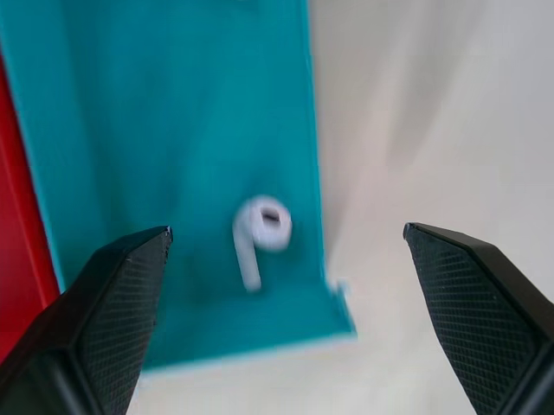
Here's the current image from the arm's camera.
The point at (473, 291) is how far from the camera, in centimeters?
I'd estimate 7.0 cm.
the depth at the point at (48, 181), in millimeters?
The camera is 100 mm from the point at (48, 181).
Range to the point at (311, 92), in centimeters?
Maybe 12.4 cm.
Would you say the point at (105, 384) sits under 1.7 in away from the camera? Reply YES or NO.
NO.
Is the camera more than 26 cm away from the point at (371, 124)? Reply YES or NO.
NO.
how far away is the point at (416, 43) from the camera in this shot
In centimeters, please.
12.7 cm, roughly.
